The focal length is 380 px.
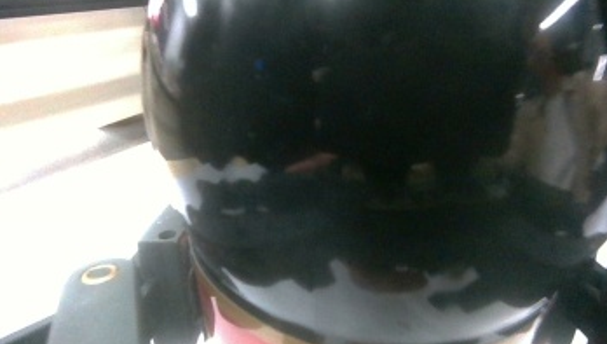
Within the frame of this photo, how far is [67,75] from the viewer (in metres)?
1.31

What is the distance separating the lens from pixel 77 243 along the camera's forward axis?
0.26 m

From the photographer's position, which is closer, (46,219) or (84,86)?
(46,219)

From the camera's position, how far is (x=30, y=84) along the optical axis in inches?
48.72

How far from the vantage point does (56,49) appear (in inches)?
49.78

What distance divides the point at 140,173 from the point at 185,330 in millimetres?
319

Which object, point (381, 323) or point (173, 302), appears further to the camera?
point (173, 302)

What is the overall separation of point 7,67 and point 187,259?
144.7cm

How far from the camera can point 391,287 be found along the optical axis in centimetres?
5.6

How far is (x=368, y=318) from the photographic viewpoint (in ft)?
0.20

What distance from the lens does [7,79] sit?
118.6 centimetres

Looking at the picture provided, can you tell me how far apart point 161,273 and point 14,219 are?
301 mm

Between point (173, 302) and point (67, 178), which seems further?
point (67, 178)

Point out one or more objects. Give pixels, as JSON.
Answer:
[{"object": "glossy black glass", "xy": [361, 138]}]

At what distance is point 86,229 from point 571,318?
285 millimetres

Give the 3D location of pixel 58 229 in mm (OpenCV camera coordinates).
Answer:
(-172, 41, 269)

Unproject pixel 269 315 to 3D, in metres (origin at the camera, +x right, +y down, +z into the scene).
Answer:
(-0.006, 0.026, 0.068)

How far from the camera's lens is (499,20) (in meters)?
0.04
